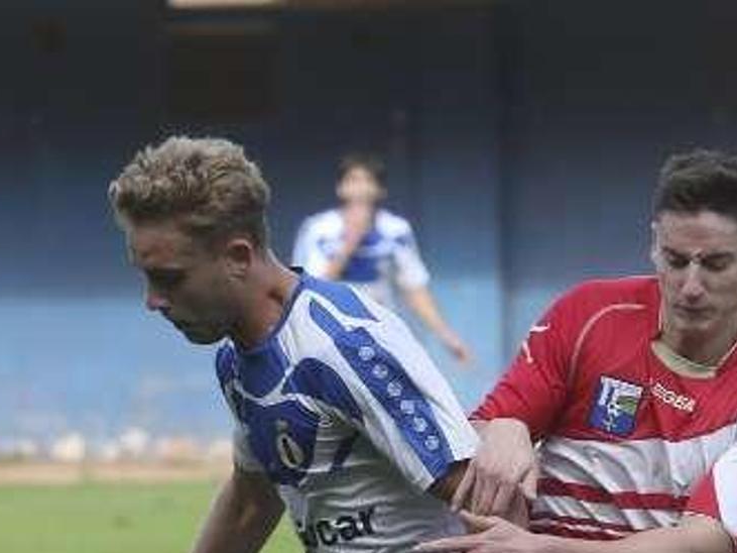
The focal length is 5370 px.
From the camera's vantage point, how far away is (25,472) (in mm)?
35776

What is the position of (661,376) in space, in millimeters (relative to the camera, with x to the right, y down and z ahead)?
(547, 187, 10017)

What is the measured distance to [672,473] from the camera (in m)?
10.1

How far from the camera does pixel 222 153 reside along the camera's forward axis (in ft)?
30.4

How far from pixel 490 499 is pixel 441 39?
27715 millimetres

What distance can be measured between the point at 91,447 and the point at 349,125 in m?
2.99

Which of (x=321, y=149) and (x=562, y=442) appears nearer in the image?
(x=562, y=442)

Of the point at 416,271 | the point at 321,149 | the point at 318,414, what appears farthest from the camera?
the point at 321,149

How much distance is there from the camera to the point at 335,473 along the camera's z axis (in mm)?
9570

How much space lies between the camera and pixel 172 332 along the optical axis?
125 ft

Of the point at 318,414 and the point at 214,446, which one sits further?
the point at 214,446

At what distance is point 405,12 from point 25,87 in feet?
9.08

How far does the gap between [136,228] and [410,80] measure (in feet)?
91.1

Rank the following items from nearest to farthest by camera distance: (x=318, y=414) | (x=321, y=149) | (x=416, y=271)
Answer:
1. (x=318, y=414)
2. (x=416, y=271)
3. (x=321, y=149)

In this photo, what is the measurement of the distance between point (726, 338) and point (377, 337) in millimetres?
1019

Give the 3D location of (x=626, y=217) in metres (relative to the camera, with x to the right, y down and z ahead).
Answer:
(1.79, -0.41, 37.19)

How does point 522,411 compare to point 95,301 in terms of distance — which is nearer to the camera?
point 522,411

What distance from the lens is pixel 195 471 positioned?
35.4 m

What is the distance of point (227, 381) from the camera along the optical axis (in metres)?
9.72

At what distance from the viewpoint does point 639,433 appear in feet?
33.0

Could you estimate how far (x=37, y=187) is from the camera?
3778 cm

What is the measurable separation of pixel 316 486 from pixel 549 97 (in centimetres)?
2752

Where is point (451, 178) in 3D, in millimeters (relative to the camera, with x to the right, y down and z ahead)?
(570, -678, 37064)
